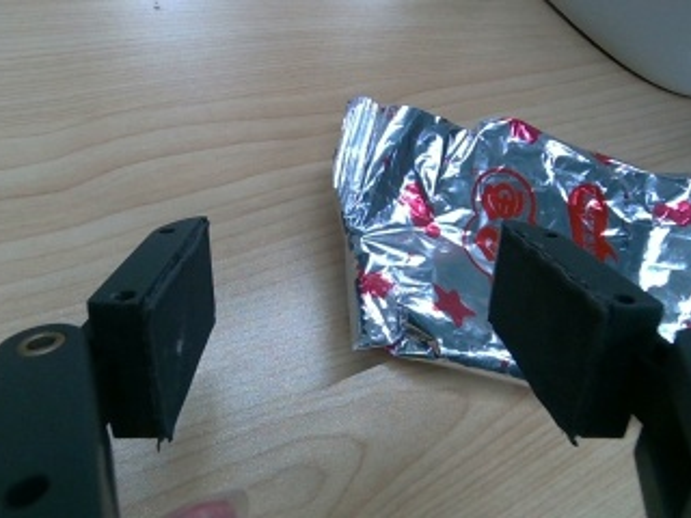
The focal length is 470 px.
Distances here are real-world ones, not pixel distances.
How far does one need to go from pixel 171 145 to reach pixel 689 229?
0.195 meters

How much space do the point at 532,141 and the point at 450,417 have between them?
108 millimetres

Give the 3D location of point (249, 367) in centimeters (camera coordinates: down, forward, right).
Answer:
(3.1, 13.3, -2.8)

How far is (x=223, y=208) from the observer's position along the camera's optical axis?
0.527 feet

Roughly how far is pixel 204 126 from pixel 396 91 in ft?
0.302

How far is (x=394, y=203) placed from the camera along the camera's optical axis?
0.531 ft

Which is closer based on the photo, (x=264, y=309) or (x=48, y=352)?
(x=48, y=352)

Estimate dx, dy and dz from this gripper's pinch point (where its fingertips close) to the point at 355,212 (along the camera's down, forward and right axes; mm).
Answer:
(-10, 44, 3)

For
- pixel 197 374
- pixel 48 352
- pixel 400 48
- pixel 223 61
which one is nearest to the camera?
pixel 48 352

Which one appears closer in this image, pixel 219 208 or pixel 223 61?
pixel 219 208

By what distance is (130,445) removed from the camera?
0.377 ft

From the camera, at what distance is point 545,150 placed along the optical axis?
18.2cm

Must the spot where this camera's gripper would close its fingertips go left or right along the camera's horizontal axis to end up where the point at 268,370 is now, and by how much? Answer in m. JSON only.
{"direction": "left", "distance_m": 0.022}

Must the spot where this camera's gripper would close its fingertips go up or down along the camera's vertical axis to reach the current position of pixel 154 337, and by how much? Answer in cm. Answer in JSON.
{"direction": "down", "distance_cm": 1.7}

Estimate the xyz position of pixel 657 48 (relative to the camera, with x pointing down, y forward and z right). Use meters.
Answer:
(-0.117, 0.266, 0.173)

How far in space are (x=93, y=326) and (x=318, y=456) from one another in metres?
0.076

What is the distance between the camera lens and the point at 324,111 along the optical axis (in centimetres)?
20.0

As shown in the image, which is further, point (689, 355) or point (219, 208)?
point (219, 208)

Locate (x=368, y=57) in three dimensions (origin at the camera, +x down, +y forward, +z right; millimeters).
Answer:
(-98, 228, 11)

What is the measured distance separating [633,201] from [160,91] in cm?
19.0

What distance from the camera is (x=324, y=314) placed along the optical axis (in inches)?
5.83

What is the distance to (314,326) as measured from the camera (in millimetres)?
145

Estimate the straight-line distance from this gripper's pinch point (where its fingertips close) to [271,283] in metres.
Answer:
0.050

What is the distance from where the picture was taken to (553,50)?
0.276 meters

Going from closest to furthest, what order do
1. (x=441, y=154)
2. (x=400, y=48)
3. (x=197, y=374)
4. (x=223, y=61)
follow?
(x=197, y=374) → (x=441, y=154) → (x=223, y=61) → (x=400, y=48)

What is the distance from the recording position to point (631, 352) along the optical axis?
2.93 inches

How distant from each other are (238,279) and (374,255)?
0.044 m
